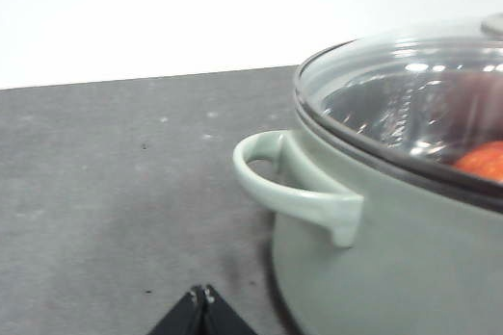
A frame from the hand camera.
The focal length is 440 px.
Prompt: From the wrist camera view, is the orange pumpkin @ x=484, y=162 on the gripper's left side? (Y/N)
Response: N.

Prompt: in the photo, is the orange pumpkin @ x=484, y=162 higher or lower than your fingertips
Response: Higher.

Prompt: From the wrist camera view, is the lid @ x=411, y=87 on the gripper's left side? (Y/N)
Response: N.

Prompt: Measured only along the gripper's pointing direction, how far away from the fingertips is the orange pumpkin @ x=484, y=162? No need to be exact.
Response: 11 centimetres.

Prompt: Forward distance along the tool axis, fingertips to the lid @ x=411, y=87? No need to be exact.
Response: 19 centimetres.

